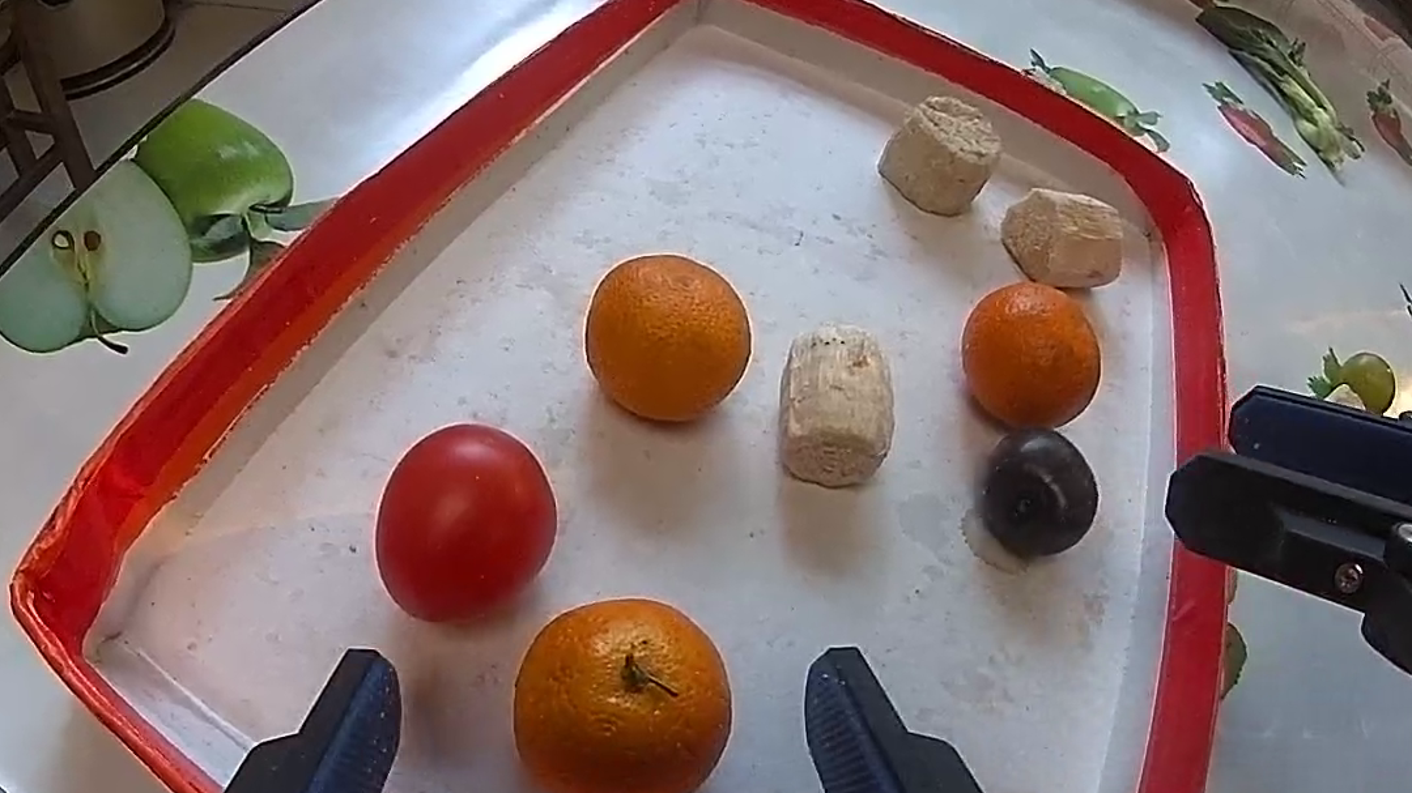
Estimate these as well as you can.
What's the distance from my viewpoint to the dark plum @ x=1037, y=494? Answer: Approximately 15.1 centimeters
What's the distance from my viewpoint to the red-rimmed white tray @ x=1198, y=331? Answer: Approximately 18.8 centimeters
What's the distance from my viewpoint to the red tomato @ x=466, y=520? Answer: Approximately 12.8 centimeters
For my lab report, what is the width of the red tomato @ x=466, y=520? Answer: Approximately 3.0 centimeters
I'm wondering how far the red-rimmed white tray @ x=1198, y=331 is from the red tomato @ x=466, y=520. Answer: Approximately 21.2 centimeters
